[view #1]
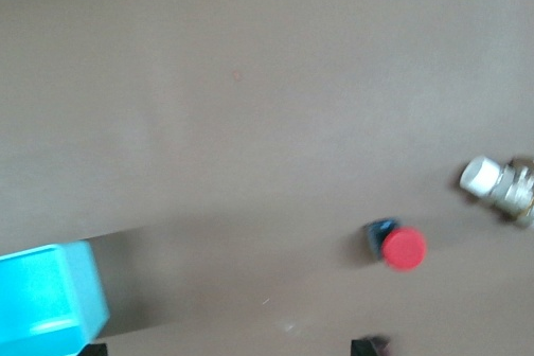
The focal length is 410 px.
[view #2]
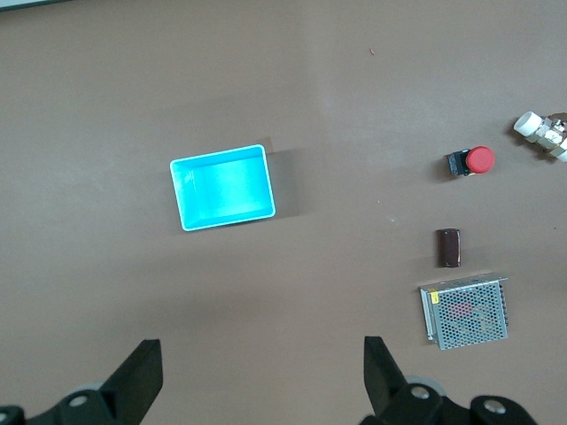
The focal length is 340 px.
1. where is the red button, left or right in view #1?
right
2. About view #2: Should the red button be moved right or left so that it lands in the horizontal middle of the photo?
left
